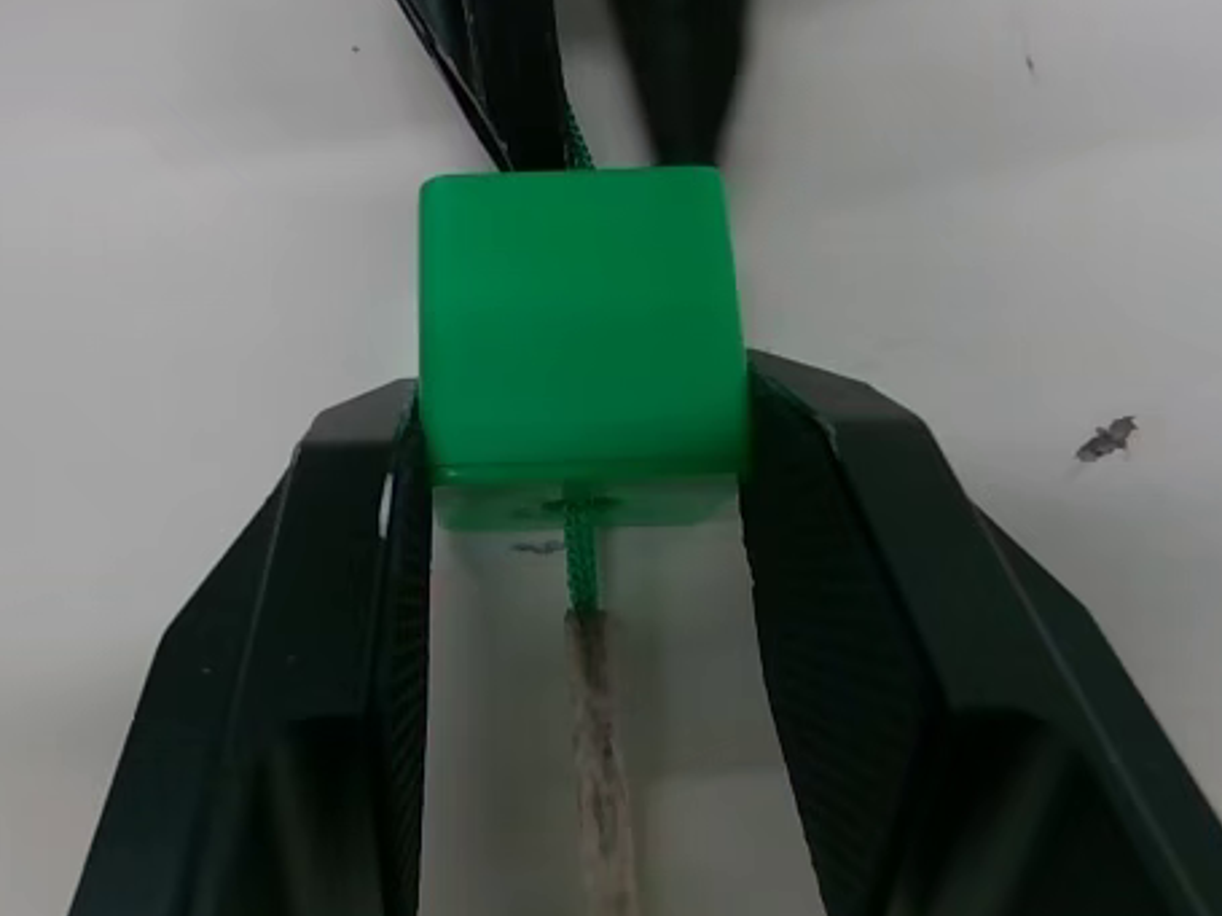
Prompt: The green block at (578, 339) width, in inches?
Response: 1.0 inches

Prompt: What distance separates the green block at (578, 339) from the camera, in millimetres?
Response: 84 millimetres

